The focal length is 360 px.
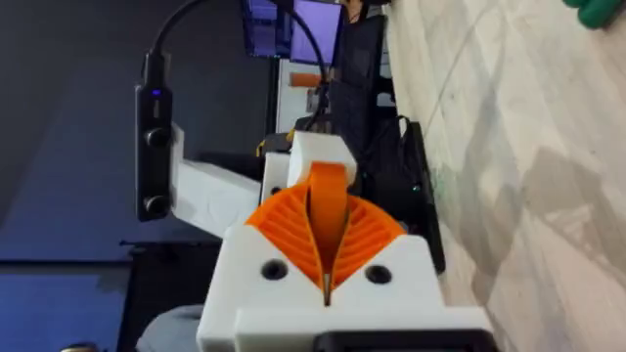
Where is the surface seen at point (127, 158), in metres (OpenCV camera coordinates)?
(-1.214, -0.077, 2.290)

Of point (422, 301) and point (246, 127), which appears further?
point (246, 127)

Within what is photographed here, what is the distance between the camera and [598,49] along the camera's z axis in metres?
0.212

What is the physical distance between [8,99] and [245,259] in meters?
2.958

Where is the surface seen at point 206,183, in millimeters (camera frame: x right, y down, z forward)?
(-97, 11, 313)

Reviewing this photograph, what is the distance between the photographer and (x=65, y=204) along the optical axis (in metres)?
2.153

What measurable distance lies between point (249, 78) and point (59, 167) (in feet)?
4.402

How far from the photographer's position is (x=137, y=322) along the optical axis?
5.529ft

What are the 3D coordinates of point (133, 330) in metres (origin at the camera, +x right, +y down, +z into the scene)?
(-0.859, 0.750, 1.670)

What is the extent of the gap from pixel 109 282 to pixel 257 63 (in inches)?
68.25

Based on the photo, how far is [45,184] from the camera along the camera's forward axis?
7.126ft

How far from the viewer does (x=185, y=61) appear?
257.2 centimetres

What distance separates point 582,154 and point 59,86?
2901mm

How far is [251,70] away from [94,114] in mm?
1084

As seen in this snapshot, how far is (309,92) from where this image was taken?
236.1 cm

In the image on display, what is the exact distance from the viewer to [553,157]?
24.3 centimetres

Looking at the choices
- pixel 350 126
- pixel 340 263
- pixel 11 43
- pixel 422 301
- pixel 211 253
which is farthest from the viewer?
pixel 11 43

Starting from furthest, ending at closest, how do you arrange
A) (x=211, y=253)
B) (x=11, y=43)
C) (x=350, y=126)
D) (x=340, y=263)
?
(x=11, y=43) → (x=211, y=253) → (x=350, y=126) → (x=340, y=263)

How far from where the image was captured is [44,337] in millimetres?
1948

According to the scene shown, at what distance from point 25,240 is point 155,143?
237.4cm

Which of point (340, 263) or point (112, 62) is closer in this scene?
point (340, 263)

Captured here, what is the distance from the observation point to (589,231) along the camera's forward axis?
21.2cm
